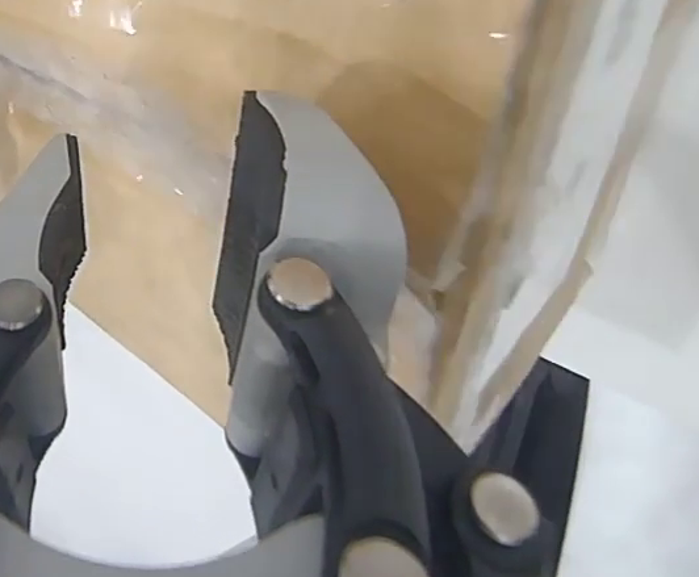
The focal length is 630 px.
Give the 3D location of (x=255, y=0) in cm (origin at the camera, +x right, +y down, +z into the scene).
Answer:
(-1.6, -5.3, 11.1)

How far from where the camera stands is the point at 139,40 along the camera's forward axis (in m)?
0.134

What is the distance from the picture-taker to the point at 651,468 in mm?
715

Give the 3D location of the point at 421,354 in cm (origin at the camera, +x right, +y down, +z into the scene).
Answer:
(1.3, 1.3, 14.2)

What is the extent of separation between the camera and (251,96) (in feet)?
0.358

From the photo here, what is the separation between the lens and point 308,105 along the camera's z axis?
0.108 meters

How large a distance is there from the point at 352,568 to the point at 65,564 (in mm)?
27

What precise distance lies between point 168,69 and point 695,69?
0.627ft

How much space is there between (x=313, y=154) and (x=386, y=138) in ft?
0.061

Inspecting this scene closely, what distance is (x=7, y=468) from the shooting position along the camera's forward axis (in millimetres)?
72

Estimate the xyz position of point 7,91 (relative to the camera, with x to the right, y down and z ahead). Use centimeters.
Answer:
(-11.6, -6.5, 19.0)

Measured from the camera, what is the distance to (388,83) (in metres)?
0.108

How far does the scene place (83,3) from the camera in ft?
0.454

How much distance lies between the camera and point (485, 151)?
107mm

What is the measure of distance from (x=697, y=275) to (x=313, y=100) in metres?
0.216

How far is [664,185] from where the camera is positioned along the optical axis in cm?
26.9
